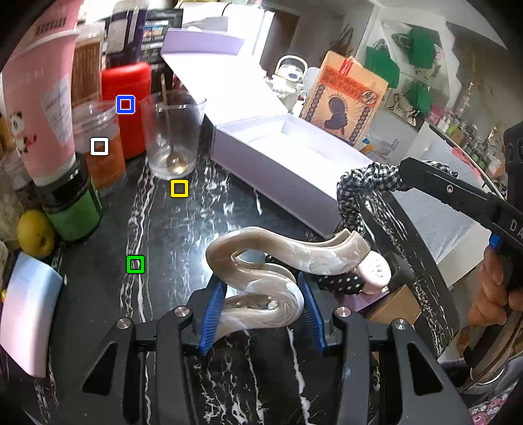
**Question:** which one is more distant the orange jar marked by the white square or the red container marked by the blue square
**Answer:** the red container

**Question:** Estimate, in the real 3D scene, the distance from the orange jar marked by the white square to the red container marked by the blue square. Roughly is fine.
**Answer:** 8 centimeters

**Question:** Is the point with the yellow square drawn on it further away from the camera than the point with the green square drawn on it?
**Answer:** yep

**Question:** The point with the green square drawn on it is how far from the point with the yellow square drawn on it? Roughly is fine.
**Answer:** 12 centimeters

